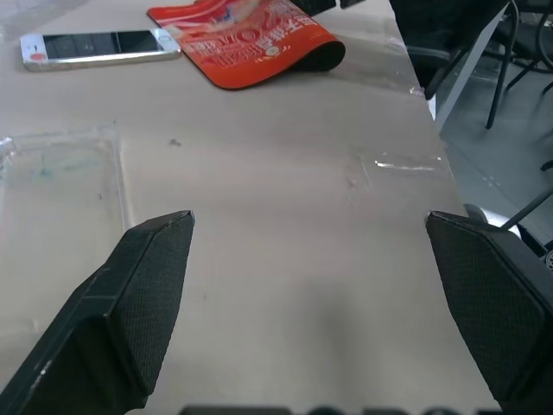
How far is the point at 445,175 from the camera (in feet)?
0.669

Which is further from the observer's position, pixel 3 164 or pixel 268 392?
pixel 3 164

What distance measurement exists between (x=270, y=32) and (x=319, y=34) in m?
0.048

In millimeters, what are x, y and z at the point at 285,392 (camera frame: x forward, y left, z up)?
(114, -3, -62)

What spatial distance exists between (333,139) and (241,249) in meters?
0.105

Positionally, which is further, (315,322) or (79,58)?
(79,58)

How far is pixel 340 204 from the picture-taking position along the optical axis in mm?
179

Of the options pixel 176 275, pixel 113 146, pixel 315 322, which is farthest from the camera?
pixel 113 146

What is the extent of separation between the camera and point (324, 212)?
173 millimetres

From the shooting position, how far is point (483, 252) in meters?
0.072

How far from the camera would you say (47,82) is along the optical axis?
22.6 centimetres

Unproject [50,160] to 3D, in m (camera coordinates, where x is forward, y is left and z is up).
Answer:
(0.175, 0.117, 0.025)

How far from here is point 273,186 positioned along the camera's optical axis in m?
0.181

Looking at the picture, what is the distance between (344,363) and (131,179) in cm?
13.1

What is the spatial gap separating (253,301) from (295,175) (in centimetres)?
8.0

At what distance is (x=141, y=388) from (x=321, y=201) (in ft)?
0.424

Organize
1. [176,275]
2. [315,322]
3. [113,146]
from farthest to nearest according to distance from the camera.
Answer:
[113,146], [315,322], [176,275]

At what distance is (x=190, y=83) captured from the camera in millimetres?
248

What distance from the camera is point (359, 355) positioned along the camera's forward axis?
12.3 cm

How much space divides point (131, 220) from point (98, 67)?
0.155 meters

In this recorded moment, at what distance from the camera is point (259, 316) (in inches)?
5.12

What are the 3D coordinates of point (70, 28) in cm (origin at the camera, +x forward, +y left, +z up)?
(28.3, 17.3, 15.2)
